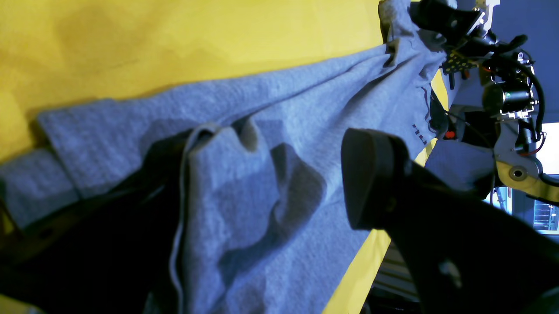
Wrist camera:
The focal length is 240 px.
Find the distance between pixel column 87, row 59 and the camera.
~89 millimetres
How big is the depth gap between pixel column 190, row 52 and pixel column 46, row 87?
~35 millimetres
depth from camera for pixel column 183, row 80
~114 millimetres
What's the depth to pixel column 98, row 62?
~91 millimetres
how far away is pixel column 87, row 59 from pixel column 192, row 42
~45 millimetres
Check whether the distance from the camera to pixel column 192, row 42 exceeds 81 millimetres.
Yep
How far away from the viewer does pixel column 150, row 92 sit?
~104 millimetres
